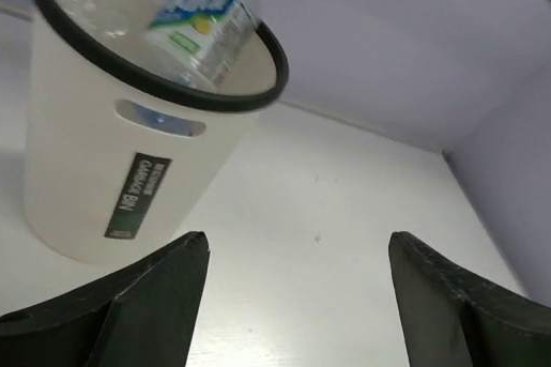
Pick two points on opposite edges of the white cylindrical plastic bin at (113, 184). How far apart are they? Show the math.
Real span ~ 17.6 cm
Edges: (31, 99), (265, 106)
Apparent span = sqrt((265 - 31)**2 + (106 - 99)**2) = 234 px
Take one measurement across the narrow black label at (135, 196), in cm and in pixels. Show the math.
Real span ~ 2.5 cm
Edges: (120, 191), (149, 202)
Apparent span = sqrt((149 - 120)**2 + (202 - 191)**2) = 31 px
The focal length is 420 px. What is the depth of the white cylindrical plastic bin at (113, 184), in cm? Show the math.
Distance = focal length * real span / apparent span = 420 * 17.6 / 234 = 31.6 cm
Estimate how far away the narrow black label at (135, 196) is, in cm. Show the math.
Distance = focal length * real span / apparent span = 420 * 2.5 / 31 = 33.9 cm
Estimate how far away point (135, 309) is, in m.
0.088
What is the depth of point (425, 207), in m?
0.850
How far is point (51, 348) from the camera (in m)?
0.060
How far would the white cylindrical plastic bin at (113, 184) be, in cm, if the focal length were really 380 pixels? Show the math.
Distance = focal length * real span / apparent span = 380 * 17.6 / 234 = 28.6 cm
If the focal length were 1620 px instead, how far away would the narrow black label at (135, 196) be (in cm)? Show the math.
Distance = focal length * real span / apparent span = 1620 * 2.5 / 31 = 130.6 cm
